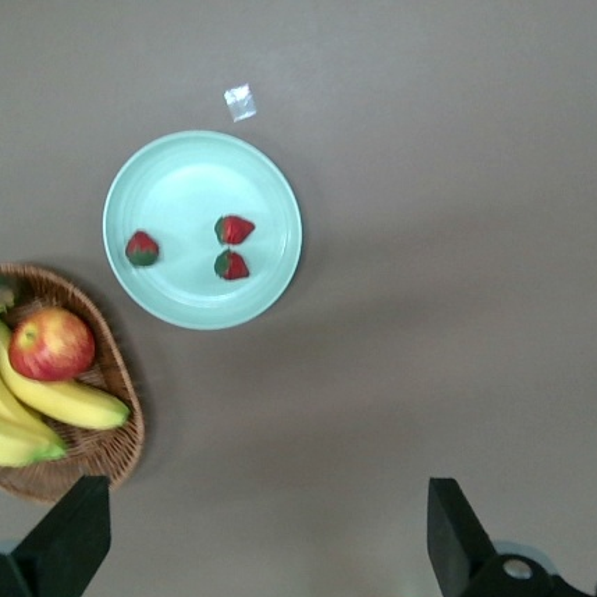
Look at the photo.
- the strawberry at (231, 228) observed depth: 53.5 centimeters
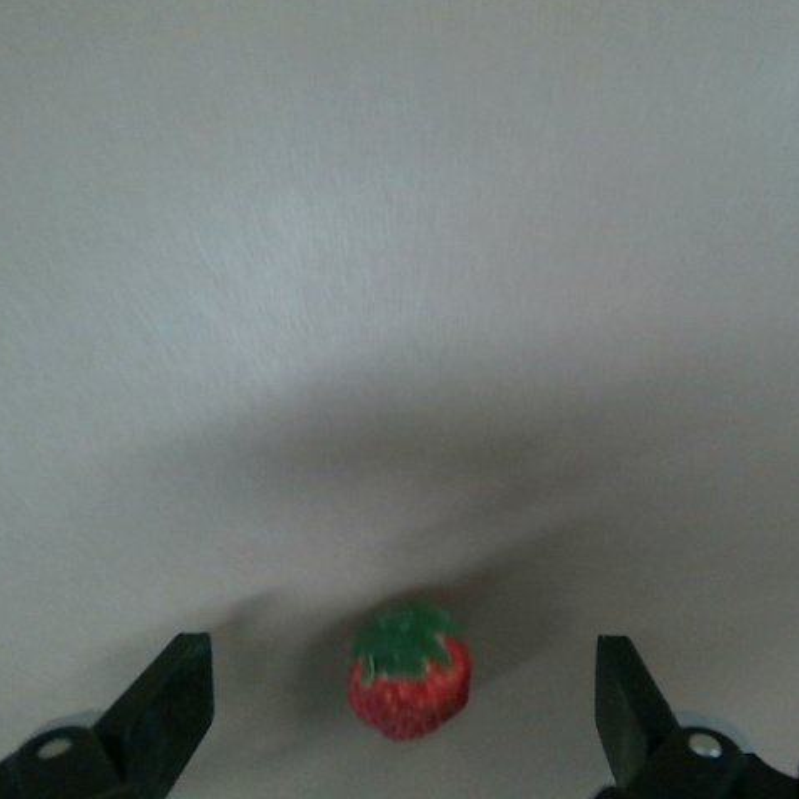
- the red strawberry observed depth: 16.0 centimeters
